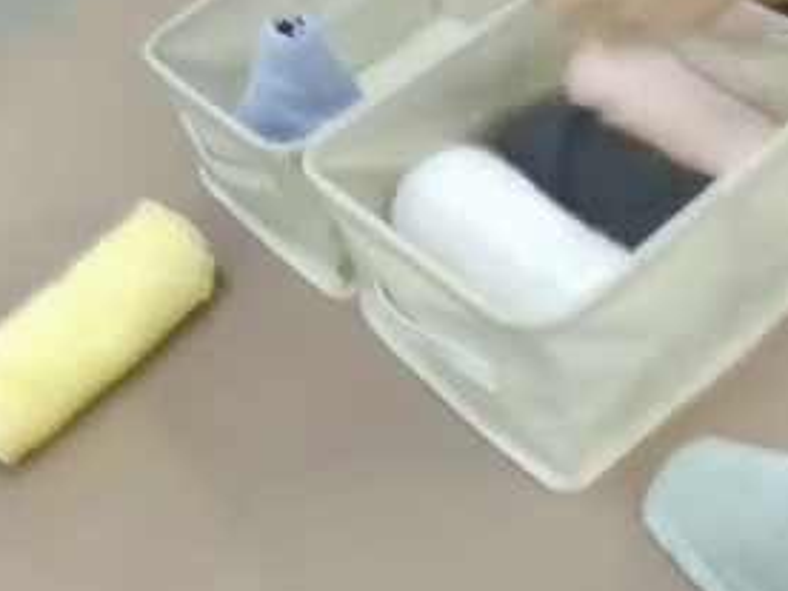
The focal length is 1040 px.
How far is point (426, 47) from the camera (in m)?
0.854
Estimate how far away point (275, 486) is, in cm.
64.9
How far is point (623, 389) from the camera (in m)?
0.527
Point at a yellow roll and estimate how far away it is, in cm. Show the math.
Pixel: (15, 386)
Endpoints: (40, 293), (109, 383)
Span in pixels = sqrt((109 - 40)**2 + (383 - 293)**2) = 113 px
Physical span ~ 8.2 cm
Distance from the camera = focal length * physical span / span in pixels = 1040 * 8.2 / 113 = 75.5 cm
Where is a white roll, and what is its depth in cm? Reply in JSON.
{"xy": [466, 206], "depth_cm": 61.5}
